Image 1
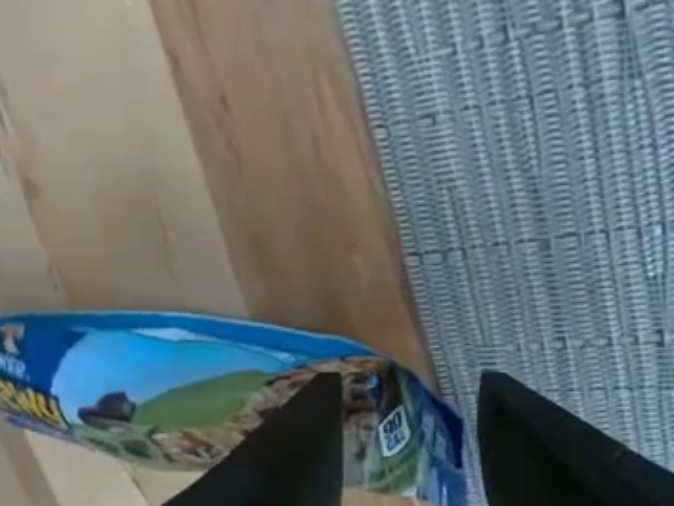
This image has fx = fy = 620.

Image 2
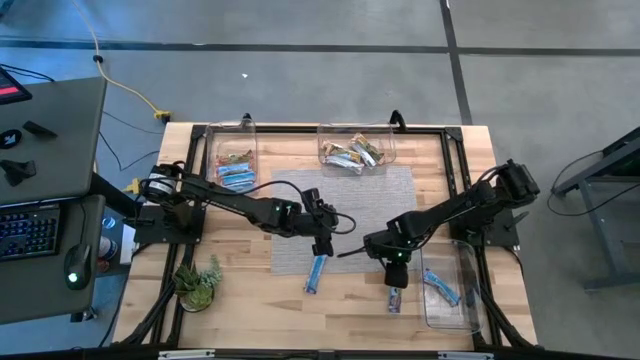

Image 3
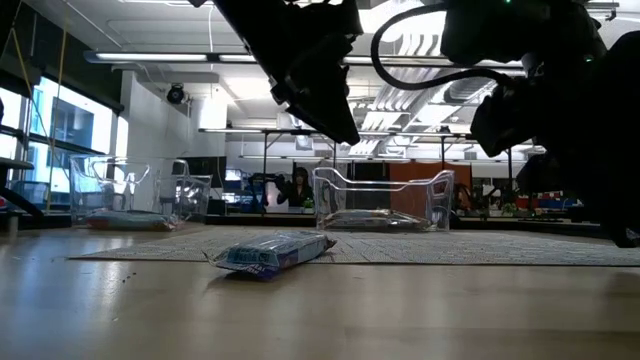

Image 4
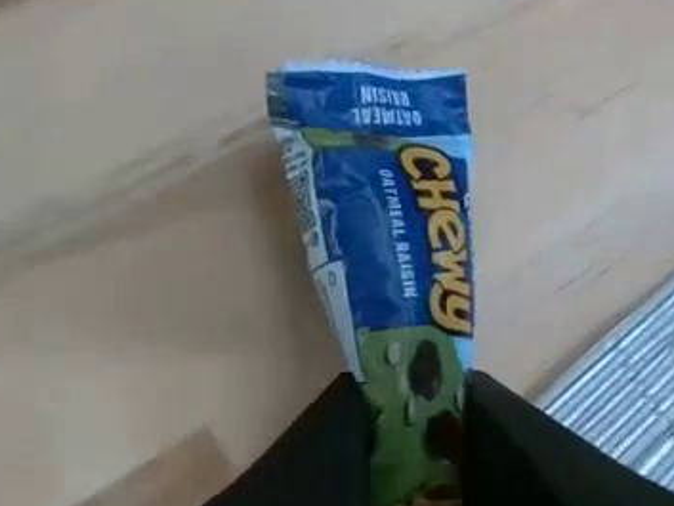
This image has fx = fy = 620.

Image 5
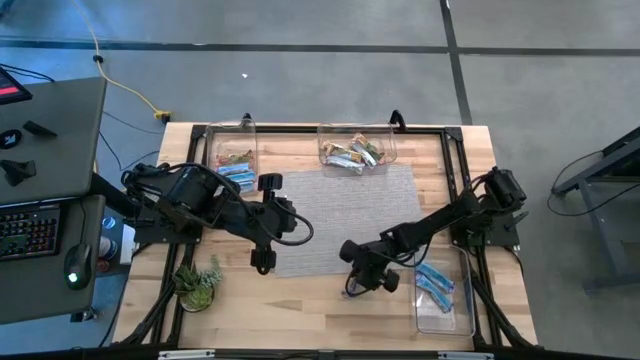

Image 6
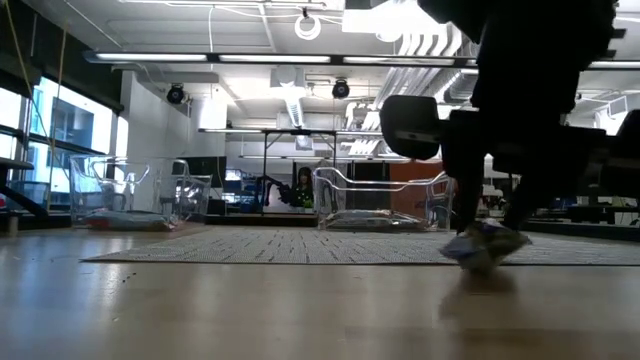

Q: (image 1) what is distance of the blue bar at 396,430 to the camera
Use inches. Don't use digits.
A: five inches
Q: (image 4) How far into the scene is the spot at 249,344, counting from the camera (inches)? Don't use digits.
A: five inches
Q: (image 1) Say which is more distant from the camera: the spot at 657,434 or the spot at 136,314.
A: the spot at 136,314
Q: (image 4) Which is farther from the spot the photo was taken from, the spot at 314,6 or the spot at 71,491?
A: the spot at 314,6
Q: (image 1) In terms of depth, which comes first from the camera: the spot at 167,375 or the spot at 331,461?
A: the spot at 331,461
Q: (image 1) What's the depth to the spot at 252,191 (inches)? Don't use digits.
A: five inches
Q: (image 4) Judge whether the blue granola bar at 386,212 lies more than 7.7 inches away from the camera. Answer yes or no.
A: no
